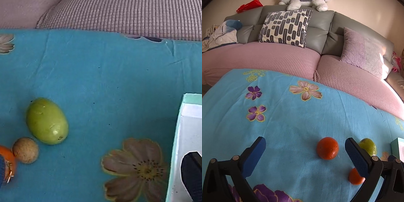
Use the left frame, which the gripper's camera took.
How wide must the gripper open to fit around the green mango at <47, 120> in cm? 3.7
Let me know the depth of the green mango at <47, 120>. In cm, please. 20.6
